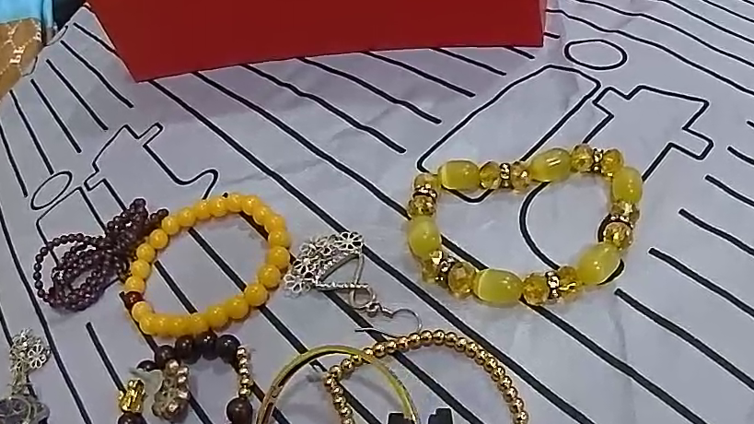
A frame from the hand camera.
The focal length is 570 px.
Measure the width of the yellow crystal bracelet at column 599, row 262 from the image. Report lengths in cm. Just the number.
7.3

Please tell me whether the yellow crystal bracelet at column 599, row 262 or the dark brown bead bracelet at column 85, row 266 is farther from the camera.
dark brown bead bracelet

